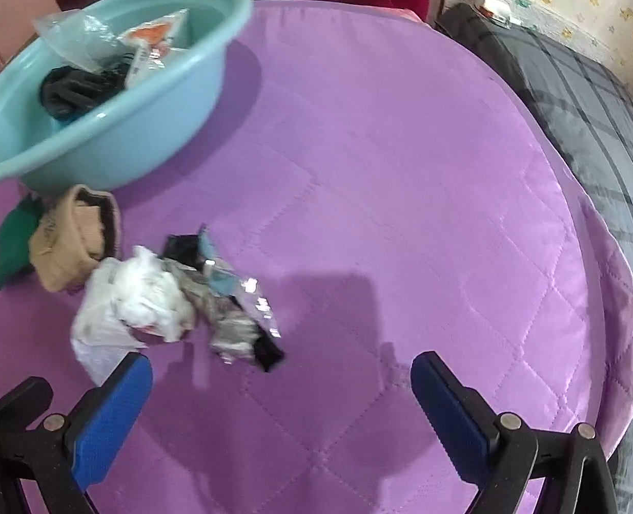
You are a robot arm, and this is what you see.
<question>Hey, which is nearer the camera, the surface at (353,291) or the surface at (292,36)?</question>
<answer>The surface at (353,291)</answer>
<question>Hey, which is nearer the camera, the surface at (183,262) or the surface at (263,257)?</question>
<answer>The surface at (183,262)</answer>
<question>Hey, which is nearer the camera, the surface at (159,220) or the surface at (391,329)?</question>
<answer>The surface at (391,329)</answer>
<question>What's the depth of the surface at (413,6) in this frame? No need to be exact.</question>
<answer>73 cm</answer>
